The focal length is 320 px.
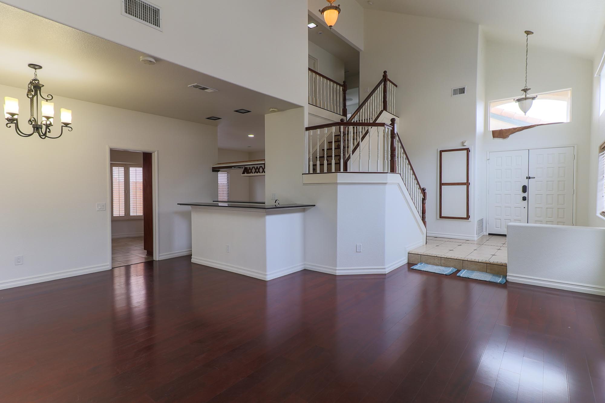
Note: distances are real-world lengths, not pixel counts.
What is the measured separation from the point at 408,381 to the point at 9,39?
4.53 metres

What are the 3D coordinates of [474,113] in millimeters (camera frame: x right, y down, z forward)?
(3733, -1914, 7000)

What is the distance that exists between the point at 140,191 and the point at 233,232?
232 inches

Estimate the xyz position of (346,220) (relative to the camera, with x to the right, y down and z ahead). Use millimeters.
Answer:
(699, 305, 5094)

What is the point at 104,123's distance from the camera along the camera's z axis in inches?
211

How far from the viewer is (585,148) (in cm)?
659

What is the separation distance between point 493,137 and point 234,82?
6377 mm

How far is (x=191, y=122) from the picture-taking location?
21.9 feet

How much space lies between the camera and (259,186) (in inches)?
513

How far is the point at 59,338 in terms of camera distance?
2.93 metres

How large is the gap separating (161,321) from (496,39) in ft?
28.5

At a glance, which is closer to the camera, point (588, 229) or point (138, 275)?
point (588, 229)

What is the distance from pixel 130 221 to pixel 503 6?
10350mm

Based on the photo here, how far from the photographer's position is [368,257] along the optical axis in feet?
16.9

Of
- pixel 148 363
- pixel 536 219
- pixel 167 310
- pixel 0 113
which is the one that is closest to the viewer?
pixel 148 363

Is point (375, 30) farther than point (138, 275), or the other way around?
point (375, 30)

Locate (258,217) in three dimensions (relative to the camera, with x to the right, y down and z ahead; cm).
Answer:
(-67, 25, 489)

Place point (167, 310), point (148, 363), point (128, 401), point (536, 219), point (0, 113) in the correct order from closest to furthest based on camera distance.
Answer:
point (128, 401), point (148, 363), point (167, 310), point (0, 113), point (536, 219)

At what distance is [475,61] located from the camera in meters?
6.98

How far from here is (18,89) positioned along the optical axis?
14.6 feet

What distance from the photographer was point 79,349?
107 inches

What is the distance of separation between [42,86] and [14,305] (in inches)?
104

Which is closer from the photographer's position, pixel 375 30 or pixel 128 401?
pixel 128 401
